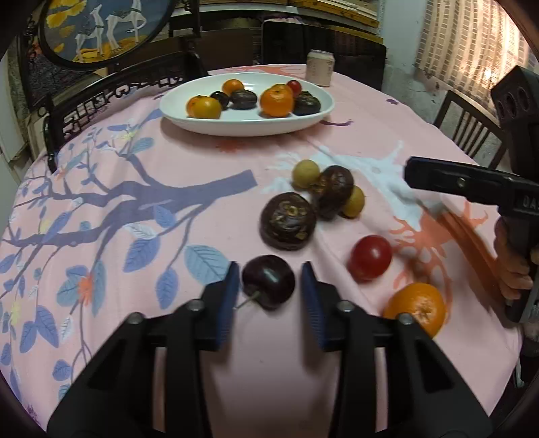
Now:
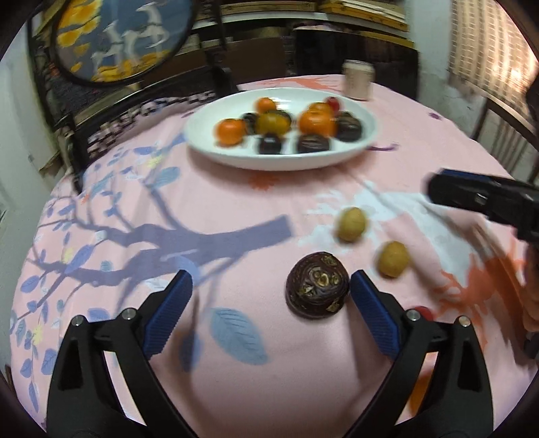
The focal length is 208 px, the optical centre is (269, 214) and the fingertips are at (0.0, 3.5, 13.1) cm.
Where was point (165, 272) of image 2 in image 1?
[144, 218]
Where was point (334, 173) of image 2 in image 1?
[292, 140]
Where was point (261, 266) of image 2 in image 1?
[231, 208]
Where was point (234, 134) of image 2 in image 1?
[205, 108]
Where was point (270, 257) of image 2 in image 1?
[238, 202]
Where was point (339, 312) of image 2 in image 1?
[305, 243]
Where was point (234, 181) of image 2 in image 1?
[204, 147]
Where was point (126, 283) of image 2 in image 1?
[105, 233]
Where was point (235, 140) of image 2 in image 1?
[205, 113]
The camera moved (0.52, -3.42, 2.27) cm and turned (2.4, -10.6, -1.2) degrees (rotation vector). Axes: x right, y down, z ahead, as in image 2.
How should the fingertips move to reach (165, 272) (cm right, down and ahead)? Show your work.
Match in image 1: (144, 218)
Lens distortion: too large to triangulate
Depth ≈ 13.8 cm
Right of the camera ≈ -7.8 cm
Down from the camera ≈ 4.4 cm
Offset = (right, down, depth) − fingertips = (-7.8, 4.4, 13.8) − (0.0, 3.5, 13.1) = (-7.8, 0.9, 0.7) cm
Would closing now pinch that exact spot? no
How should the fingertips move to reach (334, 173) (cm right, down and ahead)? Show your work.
Match in image 1: (292, 140)
Lens distortion: too large to triangulate
Depth ≈ 20.3 cm
Right of the camera ≈ 6.6 cm
Down from the camera ≈ -4.1 cm
Offset = (right, down, depth) − fingertips = (6.6, -4.1, 20.3) − (0.0, 3.5, 13.1) = (6.6, -7.6, 7.2) cm
Would closing now pinch that exact spot? no
